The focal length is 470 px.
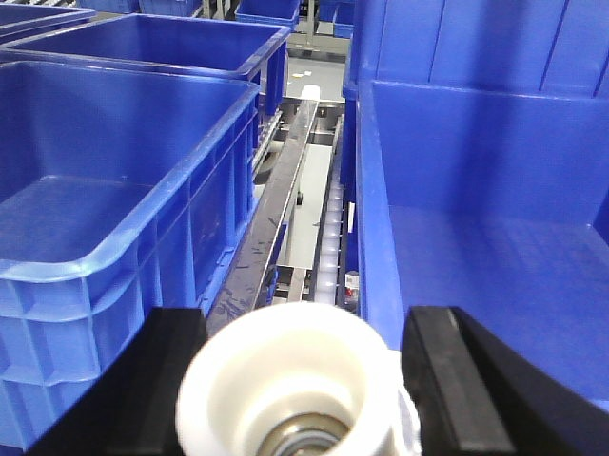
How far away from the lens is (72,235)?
1.785 feet

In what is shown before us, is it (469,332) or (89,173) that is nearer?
(469,332)

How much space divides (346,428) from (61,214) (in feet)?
1.883

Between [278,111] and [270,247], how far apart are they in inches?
21.42

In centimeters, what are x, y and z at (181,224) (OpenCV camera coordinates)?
(-9.1, 0.9, 35.1)

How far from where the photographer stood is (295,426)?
0.099 metres

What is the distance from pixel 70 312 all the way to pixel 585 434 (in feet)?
0.793

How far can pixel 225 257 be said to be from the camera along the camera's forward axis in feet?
1.713

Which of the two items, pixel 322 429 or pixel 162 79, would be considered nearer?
pixel 322 429

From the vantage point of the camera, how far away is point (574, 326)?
46.5 cm

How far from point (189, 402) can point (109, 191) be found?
0.598m

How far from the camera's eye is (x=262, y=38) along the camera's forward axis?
92.2 centimetres

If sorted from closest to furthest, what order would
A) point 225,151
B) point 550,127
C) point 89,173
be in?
point 225,151 → point 550,127 → point 89,173

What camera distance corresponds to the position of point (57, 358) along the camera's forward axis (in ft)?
0.881

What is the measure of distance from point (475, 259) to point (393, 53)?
0.266 m

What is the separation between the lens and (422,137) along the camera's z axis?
59.5cm

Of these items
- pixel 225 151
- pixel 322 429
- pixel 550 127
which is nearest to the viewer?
pixel 322 429

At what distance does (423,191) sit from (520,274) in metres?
0.160

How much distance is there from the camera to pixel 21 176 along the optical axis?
0.600 metres

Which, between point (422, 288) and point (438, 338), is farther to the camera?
point (422, 288)

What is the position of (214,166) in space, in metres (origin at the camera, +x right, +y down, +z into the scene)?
(-0.080, -0.041, 0.425)

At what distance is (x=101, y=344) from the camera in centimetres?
26.4

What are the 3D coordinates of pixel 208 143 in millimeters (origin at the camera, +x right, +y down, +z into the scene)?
(-78, -57, 389)
